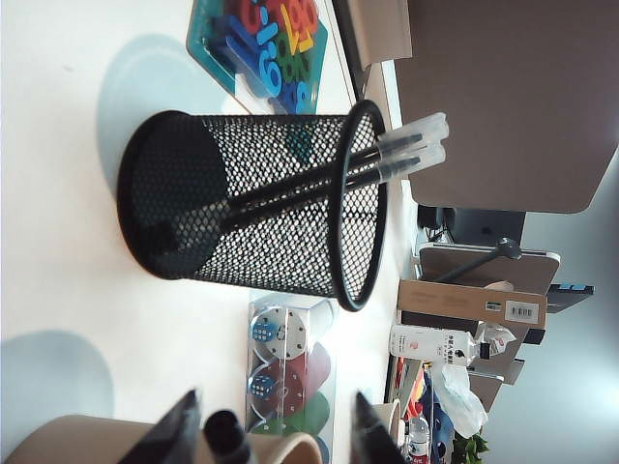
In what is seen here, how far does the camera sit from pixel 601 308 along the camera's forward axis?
3852mm

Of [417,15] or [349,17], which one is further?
[417,15]

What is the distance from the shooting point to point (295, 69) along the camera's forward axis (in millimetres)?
320

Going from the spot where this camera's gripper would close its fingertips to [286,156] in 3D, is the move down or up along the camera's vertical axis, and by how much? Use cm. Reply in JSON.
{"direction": "up", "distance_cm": 6.8}

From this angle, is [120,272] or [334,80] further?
[334,80]

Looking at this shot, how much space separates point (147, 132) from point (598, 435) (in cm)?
454.0

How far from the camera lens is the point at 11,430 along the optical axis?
14.5cm

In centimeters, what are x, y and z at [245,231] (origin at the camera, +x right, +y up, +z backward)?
(-2.9, 0.1, -17.5)

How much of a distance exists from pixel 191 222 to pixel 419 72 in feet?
1.750

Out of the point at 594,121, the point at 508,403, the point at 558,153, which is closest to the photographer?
the point at 594,121

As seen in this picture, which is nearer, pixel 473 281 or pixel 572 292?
pixel 473 281

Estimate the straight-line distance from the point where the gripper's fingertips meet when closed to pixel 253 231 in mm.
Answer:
88

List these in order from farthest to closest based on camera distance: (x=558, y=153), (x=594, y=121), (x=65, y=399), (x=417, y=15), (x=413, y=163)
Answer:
1. (x=558, y=153)
2. (x=594, y=121)
3. (x=417, y=15)
4. (x=413, y=163)
5. (x=65, y=399)

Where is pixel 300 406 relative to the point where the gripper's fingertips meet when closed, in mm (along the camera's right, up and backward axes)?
(-3, -82, -209)

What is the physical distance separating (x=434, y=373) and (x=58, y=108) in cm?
166.2

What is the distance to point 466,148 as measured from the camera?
74.1 centimetres

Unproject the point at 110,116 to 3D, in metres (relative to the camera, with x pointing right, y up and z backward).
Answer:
(-0.083, 0.047, -0.177)

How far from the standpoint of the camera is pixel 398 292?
97.6 centimetres

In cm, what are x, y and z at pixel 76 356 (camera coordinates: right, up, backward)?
(-9.2, -4.7, -16.9)

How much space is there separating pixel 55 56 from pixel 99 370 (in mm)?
120

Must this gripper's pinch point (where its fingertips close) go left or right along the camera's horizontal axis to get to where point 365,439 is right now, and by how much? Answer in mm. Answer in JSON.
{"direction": "right", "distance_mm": 18}

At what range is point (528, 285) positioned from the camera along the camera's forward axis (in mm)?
1139

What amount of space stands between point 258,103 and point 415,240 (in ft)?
3.202

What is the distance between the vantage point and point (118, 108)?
0.180 metres

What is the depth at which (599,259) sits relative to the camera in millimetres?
4072

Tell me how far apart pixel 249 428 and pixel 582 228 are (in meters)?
4.639

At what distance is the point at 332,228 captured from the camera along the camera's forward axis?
0.150 m
